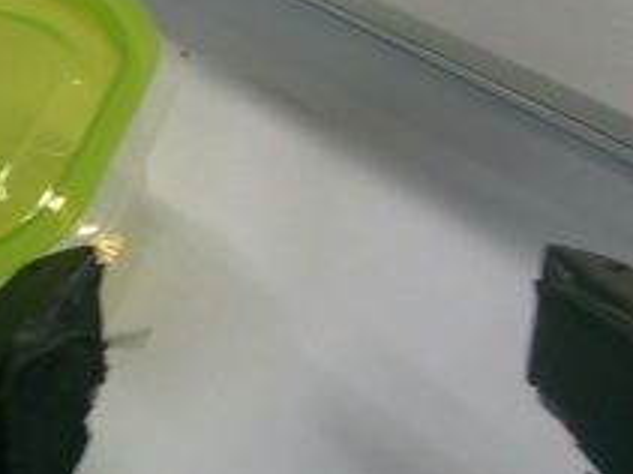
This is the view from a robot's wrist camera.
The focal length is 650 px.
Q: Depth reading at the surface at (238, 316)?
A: The depth is 170 mm.
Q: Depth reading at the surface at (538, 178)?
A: The depth is 190 mm.
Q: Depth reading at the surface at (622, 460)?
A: The depth is 82 mm.
